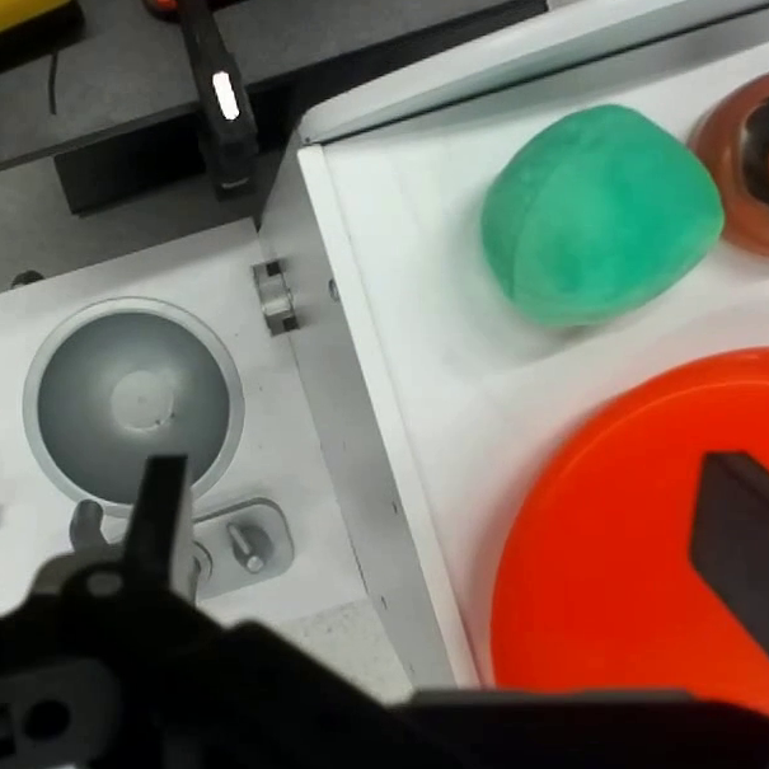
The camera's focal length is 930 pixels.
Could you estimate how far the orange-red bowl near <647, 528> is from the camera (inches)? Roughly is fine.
~13 in
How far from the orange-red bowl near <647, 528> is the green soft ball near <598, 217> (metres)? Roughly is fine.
~0.12 m
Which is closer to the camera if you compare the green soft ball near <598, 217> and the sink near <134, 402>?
the green soft ball
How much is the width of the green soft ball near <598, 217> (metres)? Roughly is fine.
~0.06 m
